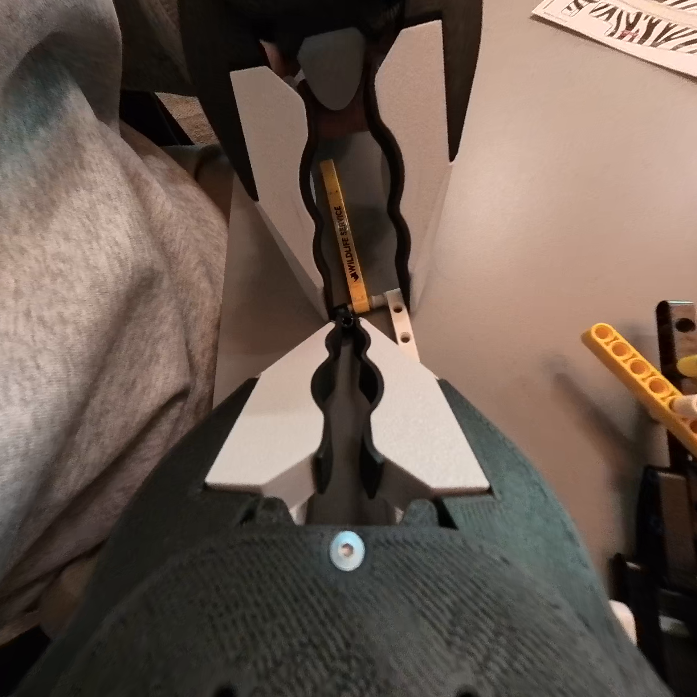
> Is the white beam at [402, 328] less than 0.2 m from the camera?
1) Yes 2) No
1)
> Which of the small black pin at [346, 313] and the long yellow holed beam at [637, 369] is the camera farther from?
1) the small black pin 2) the long yellow holed beam
1)
> Estimate depth: the striped sticker sheet at [622, 34].
1) 0.083 m 2) 0.167 m
2)
> Who's closer to the camera, the surface at [631, 113] or the surface at [290, 433]?
1) the surface at [631, 113] 2) the surface at [290, 433]
2)
> Distance of the surface at [553, 24] from the lens?
1) 0.327 m 2) 0.179 m 3) 0.098 m
2)
> Need depth of the surface at [237, 267] from the camera.
1) 0.473 m 2) 0.291 m 3) 0.178 m
3)
> How much further away from here is the surface at [429, 122] than the surface at [220, 425]?
0.028 m
> i need the depth for the surface at [366, 46]
1) 0.220 m 2) 0.059 m 3) 0.114 m
3)
